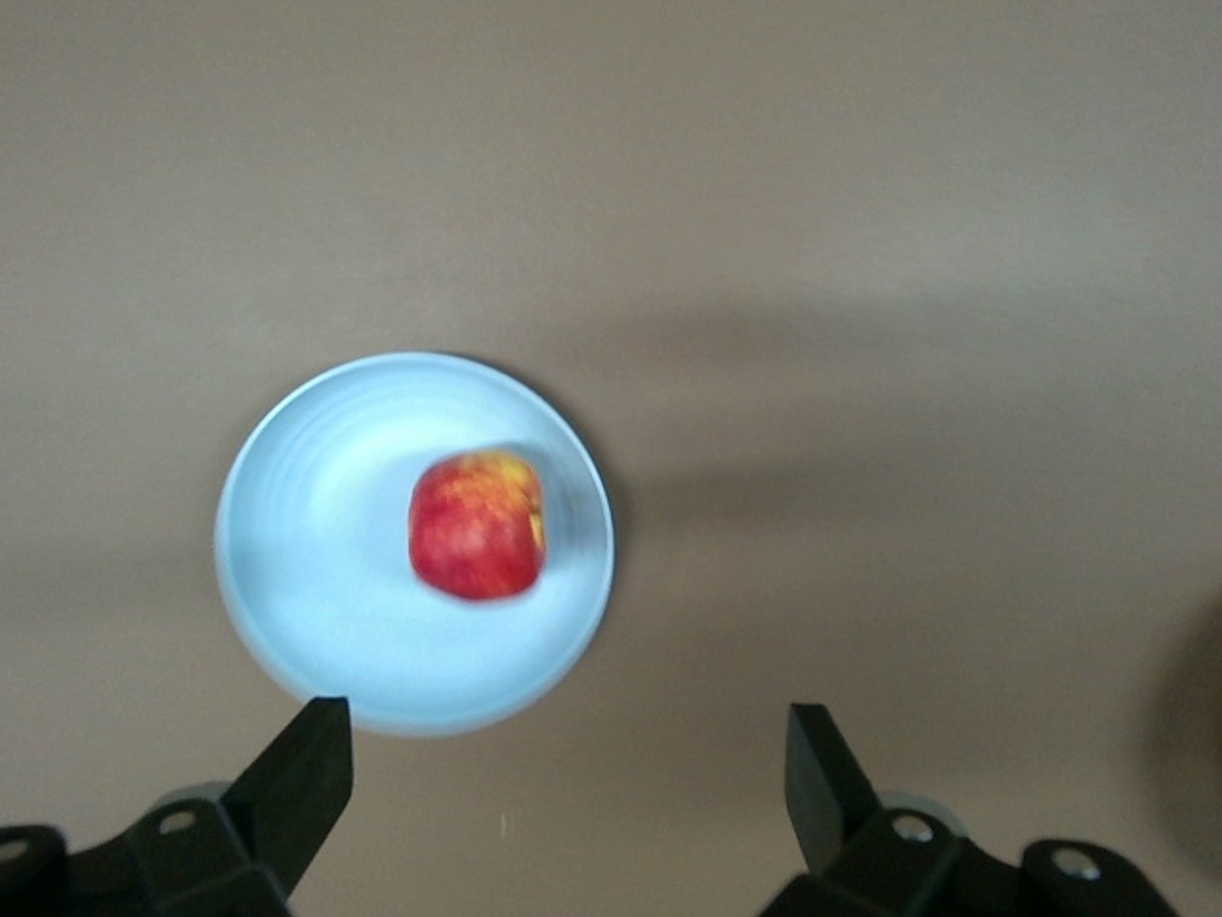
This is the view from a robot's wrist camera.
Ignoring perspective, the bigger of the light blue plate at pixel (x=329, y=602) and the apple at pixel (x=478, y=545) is the light blue plate.
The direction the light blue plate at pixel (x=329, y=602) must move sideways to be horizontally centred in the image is right.
